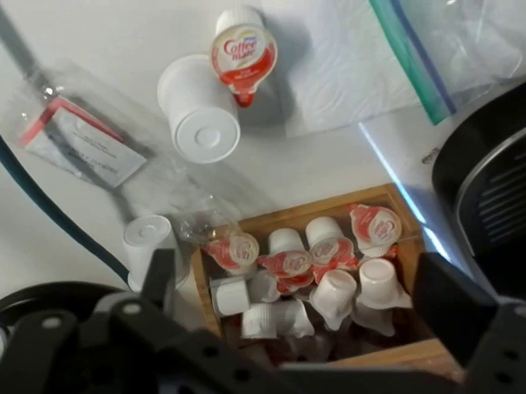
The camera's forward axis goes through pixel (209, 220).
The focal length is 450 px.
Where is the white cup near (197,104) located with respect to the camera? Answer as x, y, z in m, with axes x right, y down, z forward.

[-0.007, -0.061, 0.232]

